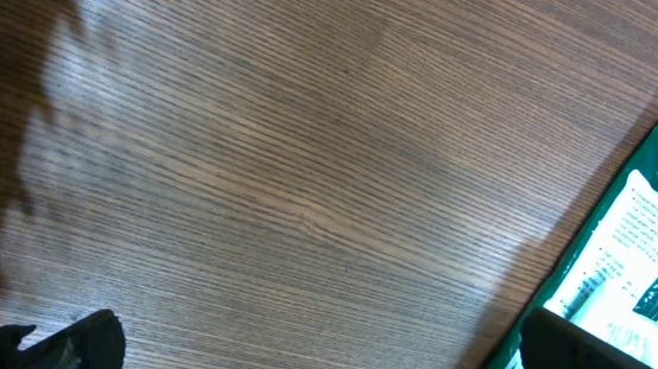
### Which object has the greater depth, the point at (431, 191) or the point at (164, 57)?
the point at (431, 191)

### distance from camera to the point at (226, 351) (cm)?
17.3 centimeters

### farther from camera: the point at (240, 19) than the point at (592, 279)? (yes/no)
no

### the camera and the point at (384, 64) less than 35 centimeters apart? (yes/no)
yes

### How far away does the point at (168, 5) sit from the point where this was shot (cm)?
15.3 centimeters

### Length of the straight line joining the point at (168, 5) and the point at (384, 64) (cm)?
9.2 centimeters

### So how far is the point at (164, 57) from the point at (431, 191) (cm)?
13.1 centimeters

